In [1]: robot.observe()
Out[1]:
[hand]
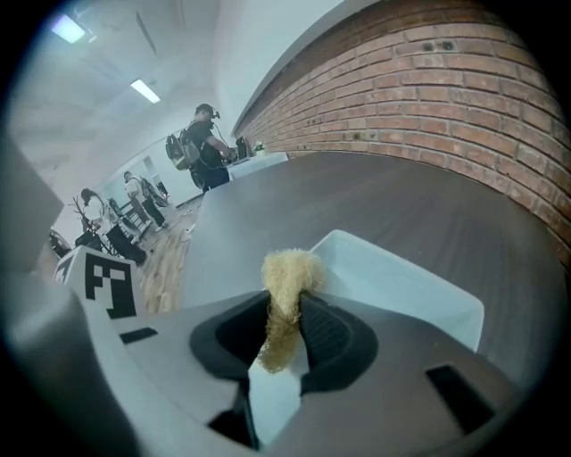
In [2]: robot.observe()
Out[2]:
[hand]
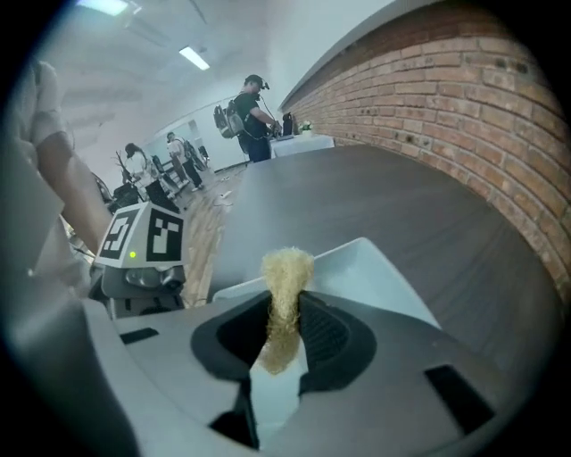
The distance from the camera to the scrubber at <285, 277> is 4.1 inches.
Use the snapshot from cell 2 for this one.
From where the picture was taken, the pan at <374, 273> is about 5.6 inches away.
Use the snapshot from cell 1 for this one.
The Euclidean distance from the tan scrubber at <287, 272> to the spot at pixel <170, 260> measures 88.6 inches.
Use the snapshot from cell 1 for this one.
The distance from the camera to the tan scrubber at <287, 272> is 4.1 inches.
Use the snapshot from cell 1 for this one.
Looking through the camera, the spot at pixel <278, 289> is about 3.9 inches away.
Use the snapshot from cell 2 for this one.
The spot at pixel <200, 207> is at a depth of 90.0 inches.
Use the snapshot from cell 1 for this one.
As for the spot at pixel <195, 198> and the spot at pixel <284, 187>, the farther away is the spot at pixel <195, 198>.
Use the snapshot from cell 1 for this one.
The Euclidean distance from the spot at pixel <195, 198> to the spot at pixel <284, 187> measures 173.5 inches.
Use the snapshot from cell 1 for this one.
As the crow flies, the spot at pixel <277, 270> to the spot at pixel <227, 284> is 4.4 inches.
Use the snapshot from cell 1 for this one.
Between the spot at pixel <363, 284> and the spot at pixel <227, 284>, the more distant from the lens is the spot at pixel <227, 284>.
